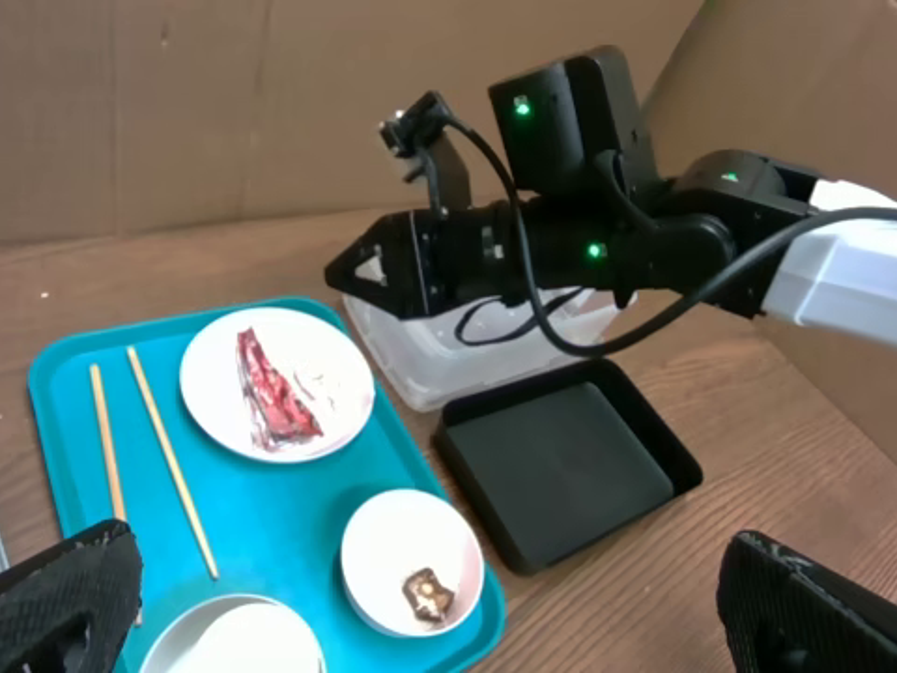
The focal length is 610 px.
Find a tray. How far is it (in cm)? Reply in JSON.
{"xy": [273, 507], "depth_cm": 52.9}
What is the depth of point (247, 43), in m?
0.595
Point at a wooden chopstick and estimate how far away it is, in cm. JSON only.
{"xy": [133, 356], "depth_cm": 58.0}
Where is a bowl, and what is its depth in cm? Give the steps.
Pixel: (406, 535)
Edges: (412, 490), (412, 636)
Size in the image = 636 - 490 = 146 px
True size ≈ 11.6 cm
Distance from the camera = focal length · true size / size in the image = 610 · 11.6 / 146 = 48.5 cm
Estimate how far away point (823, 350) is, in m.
0.913
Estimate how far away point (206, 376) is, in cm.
58.1
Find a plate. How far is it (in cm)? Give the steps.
Pixel: (277, 386)
Edges: (182, 386), (374, 386)
Size in the image = 374 - 182 = 192 px
True size ≈ 18.5 cm
Distance from the camera = focal length · true size / size in the image = 610 · 18.5 / 192 = 58.8 cm
